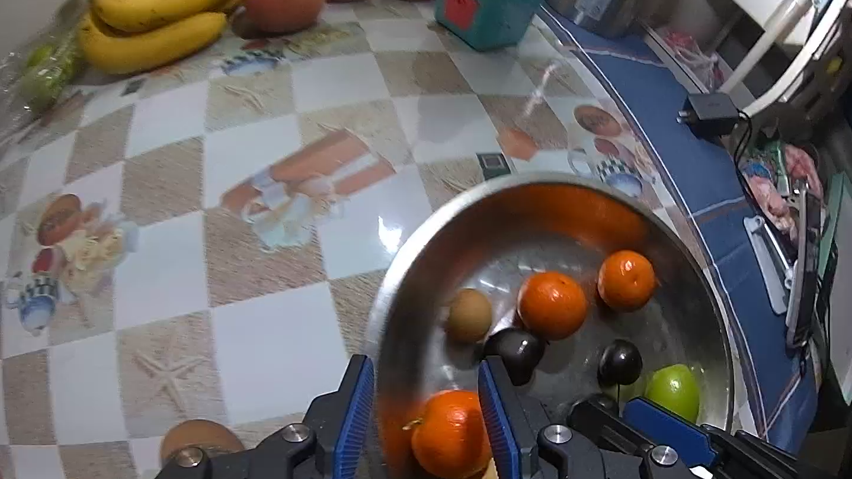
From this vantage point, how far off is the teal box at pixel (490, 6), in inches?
About 9.5 in.
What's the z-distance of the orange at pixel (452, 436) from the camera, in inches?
About 5.2 in.
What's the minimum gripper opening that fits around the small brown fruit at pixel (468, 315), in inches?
About 0.9 in.
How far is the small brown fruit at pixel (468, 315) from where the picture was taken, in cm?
About 16.9 cm.
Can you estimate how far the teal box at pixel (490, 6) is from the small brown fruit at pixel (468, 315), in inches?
About 10.0 in.
